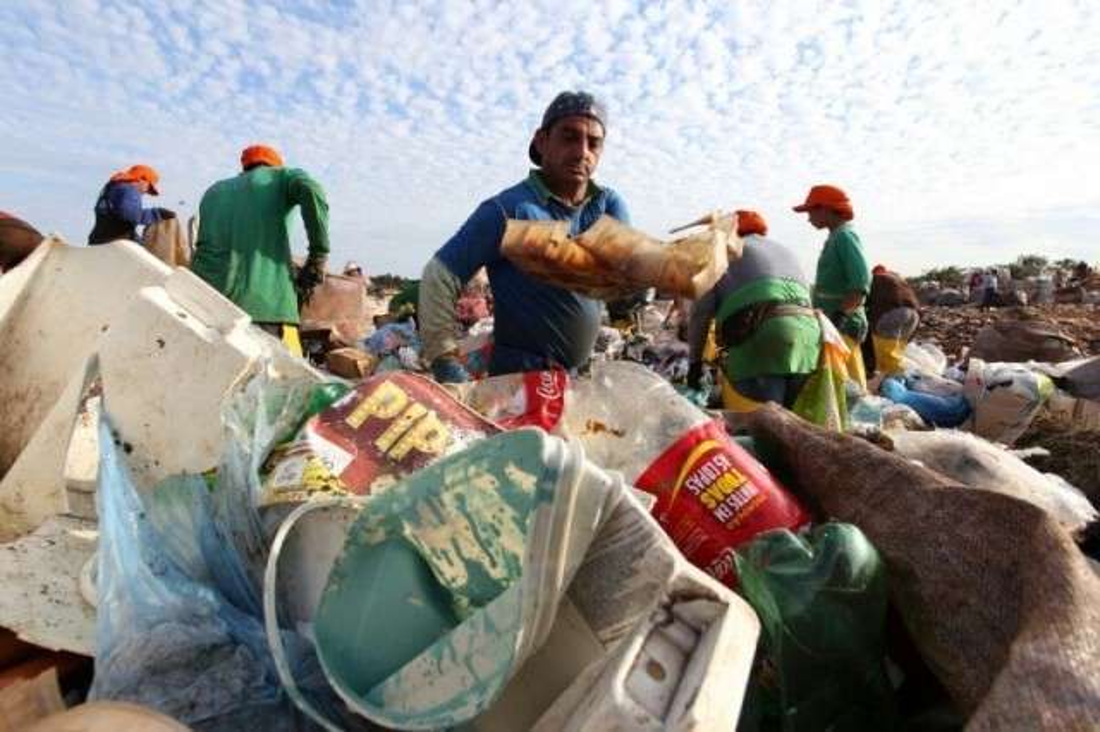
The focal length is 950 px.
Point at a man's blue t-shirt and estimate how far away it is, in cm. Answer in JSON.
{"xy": [526, 298], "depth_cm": 265.9}
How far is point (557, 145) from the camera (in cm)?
266.3
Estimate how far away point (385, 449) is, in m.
1.647
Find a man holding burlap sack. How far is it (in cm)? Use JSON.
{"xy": [518, 294], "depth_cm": 267.0}
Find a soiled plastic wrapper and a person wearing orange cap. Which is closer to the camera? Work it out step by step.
Soiled plastic wrapper: pixel (621, 256), depth ≈ 210.3 cm
Person wearing orange cap: pixel (262, 241), depth ≈ 425.1 cm
Depths: 210.3 < 425.1
Closer: soiled plastic wrapper
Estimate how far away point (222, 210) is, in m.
4.231
